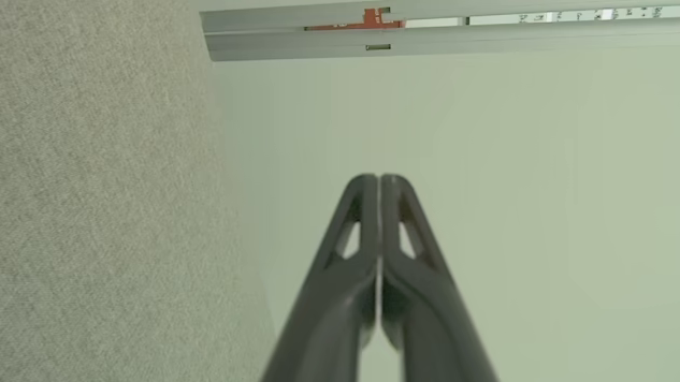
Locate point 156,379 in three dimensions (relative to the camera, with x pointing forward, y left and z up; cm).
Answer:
(30.0, 10.2, -10.5)

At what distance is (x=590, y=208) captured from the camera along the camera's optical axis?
0.867 m

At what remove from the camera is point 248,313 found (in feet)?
1.542

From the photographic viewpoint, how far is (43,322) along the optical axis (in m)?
0.214

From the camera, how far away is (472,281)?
0.979m

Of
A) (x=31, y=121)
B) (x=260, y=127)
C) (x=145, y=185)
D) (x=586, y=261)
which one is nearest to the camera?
(x=31, y=121)

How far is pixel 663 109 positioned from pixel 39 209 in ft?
2.703

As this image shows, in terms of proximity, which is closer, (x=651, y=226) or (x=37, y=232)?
(x=37, y=232)

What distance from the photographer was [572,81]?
29.05 inches

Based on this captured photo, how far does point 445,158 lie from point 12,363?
70.5 centimetres

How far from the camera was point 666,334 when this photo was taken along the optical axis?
40.95 inches

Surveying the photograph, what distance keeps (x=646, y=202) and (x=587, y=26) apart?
341 mm

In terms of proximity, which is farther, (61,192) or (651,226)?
(651,226)

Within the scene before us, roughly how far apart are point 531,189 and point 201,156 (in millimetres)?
633

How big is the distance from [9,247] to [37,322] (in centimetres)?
3.4

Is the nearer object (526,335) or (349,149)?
(349,149)

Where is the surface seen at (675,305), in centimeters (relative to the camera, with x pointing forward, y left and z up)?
(98.8, -65.3, -22.3)

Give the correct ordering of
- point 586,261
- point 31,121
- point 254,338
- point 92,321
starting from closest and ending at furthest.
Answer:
point 31,121
point 92,321
point 254,338
point 586,261

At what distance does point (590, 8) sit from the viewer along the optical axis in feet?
2.212

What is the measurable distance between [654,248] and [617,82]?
0.353 m

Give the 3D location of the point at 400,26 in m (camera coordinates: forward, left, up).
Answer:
(0.712, -0.085, 0.232)

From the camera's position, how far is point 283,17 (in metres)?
0.716

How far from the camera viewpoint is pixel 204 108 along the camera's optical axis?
0.386 metres
